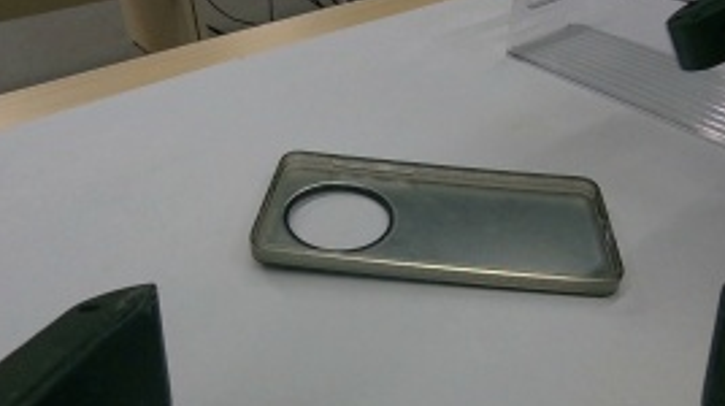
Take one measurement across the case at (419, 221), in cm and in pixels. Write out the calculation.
Actual span ≈ 17.3 cm
Endpoints: (261, 207), (616, 240)
Apparent span = √((616 - 261)² + (240 - 207)²) = 357 px
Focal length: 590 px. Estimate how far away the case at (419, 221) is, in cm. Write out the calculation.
Depth = focal length · actual span / apparent span = 590 · 17.3 / 357 = 28.6 cm
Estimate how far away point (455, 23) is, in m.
0.496
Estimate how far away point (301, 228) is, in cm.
28.7
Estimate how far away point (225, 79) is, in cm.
40.3
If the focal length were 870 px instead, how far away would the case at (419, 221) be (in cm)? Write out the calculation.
Depth = focal length · actual span / apparent span = 870 · 17.3 / 357 = 42.2 cm
